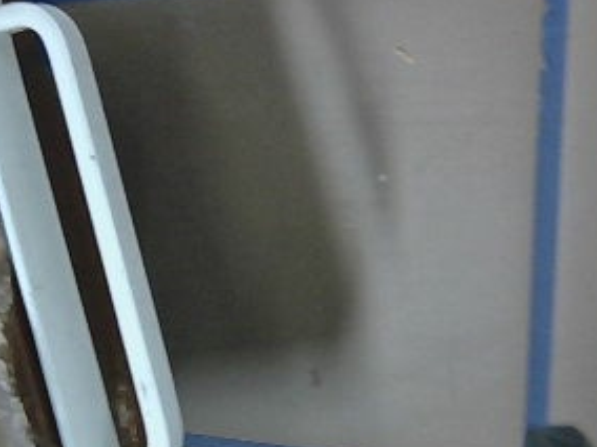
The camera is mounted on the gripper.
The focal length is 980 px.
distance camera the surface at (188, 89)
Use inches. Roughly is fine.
It's 18 inches away.

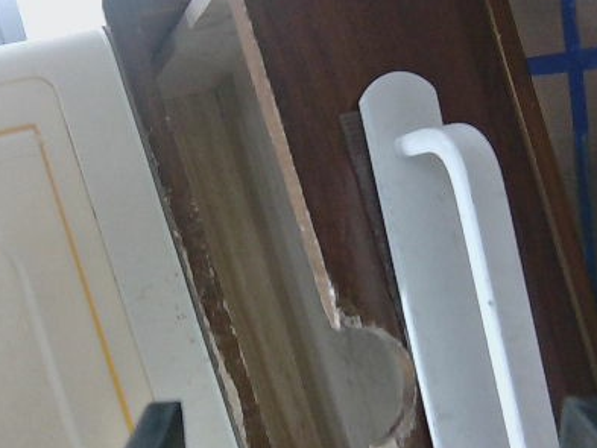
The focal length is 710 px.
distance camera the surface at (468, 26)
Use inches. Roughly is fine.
It's 14 inches away.

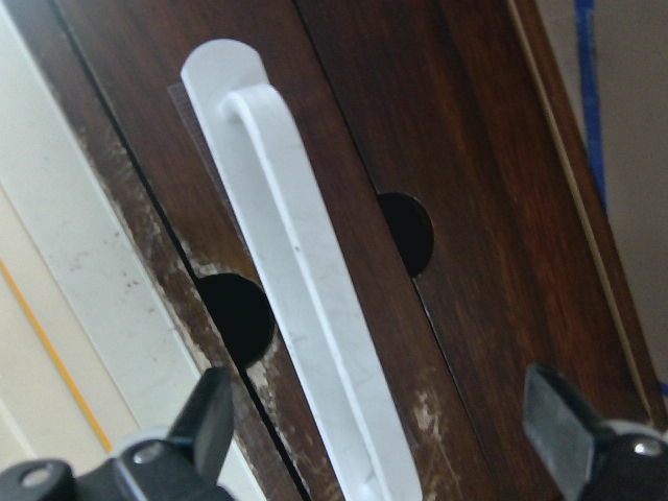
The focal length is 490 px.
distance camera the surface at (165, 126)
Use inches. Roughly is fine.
It's 7 inches away.

